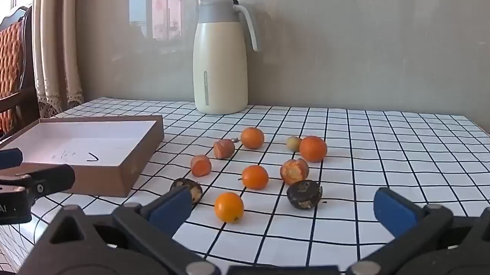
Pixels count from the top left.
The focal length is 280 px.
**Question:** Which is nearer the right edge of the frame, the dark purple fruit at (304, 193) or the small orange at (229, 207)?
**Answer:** the dark purple fruit

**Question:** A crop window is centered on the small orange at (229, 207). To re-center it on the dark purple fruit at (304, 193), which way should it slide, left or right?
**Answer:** right

